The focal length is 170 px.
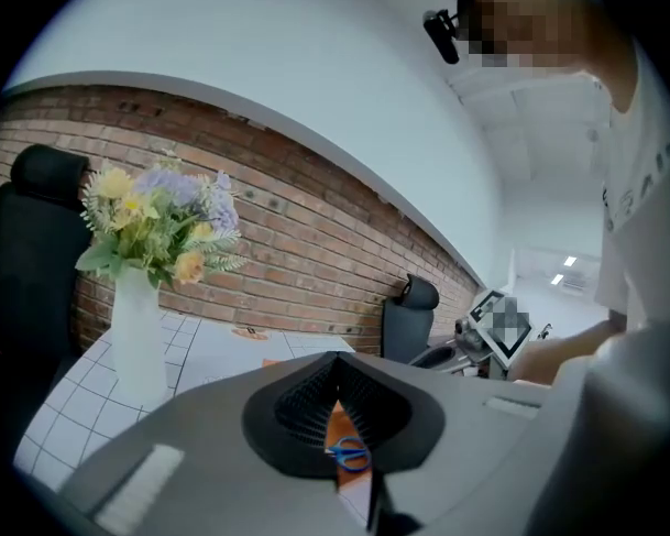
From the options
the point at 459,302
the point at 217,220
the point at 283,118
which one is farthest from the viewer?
the point at 459,302

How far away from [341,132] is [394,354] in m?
0.972

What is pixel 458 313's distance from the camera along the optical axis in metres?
1.558

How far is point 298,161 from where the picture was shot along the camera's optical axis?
0.538 m

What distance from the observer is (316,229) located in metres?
0.620

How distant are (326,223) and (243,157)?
377mm

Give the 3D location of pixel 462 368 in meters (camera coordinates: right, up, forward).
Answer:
(0.156, -0.123, 0.155)

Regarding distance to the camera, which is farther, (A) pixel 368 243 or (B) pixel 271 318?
(A) pixel 368 243

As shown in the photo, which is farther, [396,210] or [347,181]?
[396,210]

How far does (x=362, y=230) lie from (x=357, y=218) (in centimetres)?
6.1

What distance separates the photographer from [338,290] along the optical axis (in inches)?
28.13

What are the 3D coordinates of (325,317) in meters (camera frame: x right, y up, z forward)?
(-0.043, -0.216, 0.705)

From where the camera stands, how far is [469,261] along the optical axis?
112.4cm

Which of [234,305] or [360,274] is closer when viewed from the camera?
[234,305]

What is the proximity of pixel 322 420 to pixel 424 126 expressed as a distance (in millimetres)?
1114

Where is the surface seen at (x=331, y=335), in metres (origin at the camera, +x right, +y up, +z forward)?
(-0.016, -0.312, 0.738)

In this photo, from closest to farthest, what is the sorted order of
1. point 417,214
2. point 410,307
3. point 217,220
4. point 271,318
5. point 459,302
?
point 217,220, point 271,318, point 417,214, point 410,307, point 459,302

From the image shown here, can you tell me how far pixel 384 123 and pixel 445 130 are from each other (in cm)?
61.1

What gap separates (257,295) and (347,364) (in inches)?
21.24

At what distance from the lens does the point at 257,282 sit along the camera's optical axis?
546 mm

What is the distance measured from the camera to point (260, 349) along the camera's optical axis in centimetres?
45.4

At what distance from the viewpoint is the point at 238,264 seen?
0.246m

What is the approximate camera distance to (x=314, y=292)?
65.9cm
